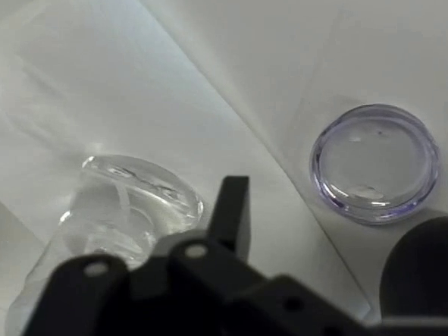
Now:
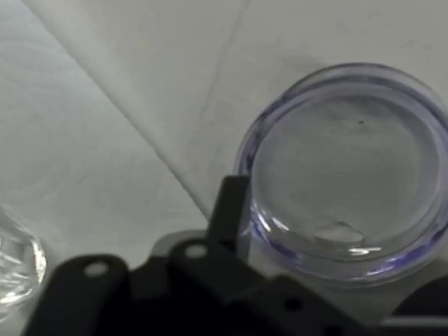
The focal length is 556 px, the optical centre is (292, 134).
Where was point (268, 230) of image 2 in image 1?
[328, 191]
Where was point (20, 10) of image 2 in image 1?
[197, 76]
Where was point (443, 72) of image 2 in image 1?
[426, 105]
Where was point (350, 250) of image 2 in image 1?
[374, 203]
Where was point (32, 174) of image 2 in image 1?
[197, 159]
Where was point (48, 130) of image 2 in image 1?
[207, 136]
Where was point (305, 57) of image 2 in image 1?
[349, 97]
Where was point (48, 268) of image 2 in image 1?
[202, 211]
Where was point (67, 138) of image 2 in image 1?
[217, 140]
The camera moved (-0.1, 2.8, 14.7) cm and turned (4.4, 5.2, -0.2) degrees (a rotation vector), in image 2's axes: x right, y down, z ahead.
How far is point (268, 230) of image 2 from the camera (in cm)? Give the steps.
Match in image 1: (328, 191)
Lens distortion: small
With the camera's turn undone = (328, 191) rotated by (-4.4, -5.2, 0.2) degrees = (277, 235)
Shift in x = 277 - 268 = 9 px, too small to triangulate
Estimated depth ≈ 19.6 cm
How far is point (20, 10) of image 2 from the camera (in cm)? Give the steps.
Match in image 1: (197, 76)
Lens distortion: small
With the camera's turn undone = (197, 76) rotated by (-4.4, -5.2, 0.2) degrees = (145, 118)
Shift in x = 145 - 20 = 125 px
Pixels from centre = 145 - 292 = -147 px
Depth = (focal length * move right - pixels from centre * move ahead) / shift = (556 * (-0.1) - (-147) * 14.7) / 125 = (-55.6 - (-2160.9)) / 125 = 2105.3 / 125 = 16.8 cm
